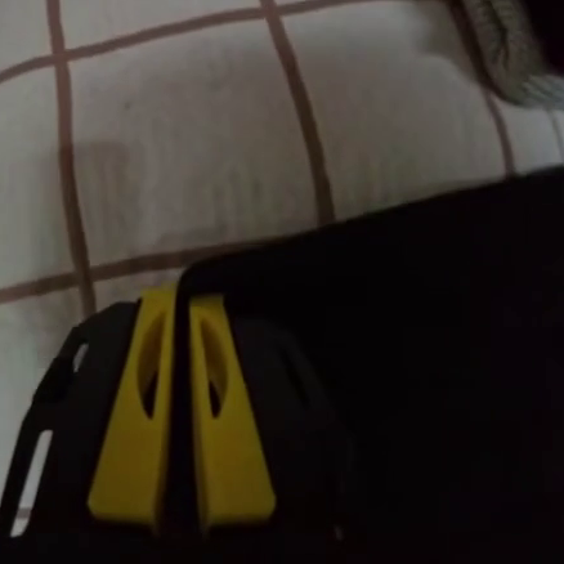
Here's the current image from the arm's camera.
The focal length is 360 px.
1. How far does point x=219, y=59 lie from the point of view of this shot?
(A) 65.7 cm (B) 17.0 cm (C) 33.4 cm (D) 8.6 cm
(C) 33.4 cm
2. the camera and point x=329, y=47 less than 22 cm apart?
(A) Yes (B) No
(B) No
3. How distant is point x=183, y=116 from point x=25, y=8?
(A) 55.4 cm (B) 12.9 cm (C) 6.2 cm (D) 26.8 cm
(D) 26.8 cm
4. Work out how far point x=186, y=52 is from the camera's viewpoint.
(A) 32.8 cm (B) 111.1 cm (C) 17.8 cm (D) 60.4 cm
(A) 32.8 cm
